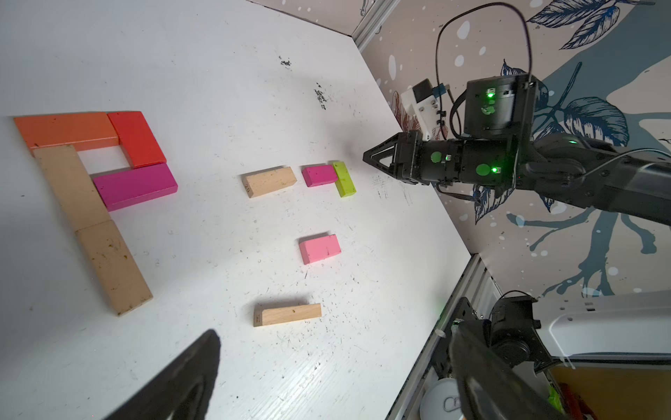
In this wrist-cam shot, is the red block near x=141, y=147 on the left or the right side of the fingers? Easy: left.
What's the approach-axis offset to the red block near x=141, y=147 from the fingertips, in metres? 0.182 metres or so.
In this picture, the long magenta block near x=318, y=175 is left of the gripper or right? Left, judging by the image.
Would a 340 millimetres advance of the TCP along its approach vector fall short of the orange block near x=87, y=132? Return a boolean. False
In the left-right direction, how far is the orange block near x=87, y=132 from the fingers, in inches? 9.2 inches to the left, roughly.
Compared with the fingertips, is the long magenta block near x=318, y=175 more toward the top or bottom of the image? The long magenta block near x=318, y=175 is closer to the top edge than the fingertips.
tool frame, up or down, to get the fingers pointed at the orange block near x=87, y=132 In the gripper frame, pointing straight at the orange block near x=87, y=132 requires the gripper to move up.
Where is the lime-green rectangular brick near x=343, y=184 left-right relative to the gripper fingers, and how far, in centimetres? 1.8 centimetres to the right, approximately.
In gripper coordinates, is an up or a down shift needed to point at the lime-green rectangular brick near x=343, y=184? The gripper should go down.
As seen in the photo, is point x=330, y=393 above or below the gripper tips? In the photo, point x=330, y=393 is below the gripper tips.
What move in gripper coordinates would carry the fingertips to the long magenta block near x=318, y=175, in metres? The gripper should go 0.026 metres to the left, 0.047 metres down and 0.306 metres forward.
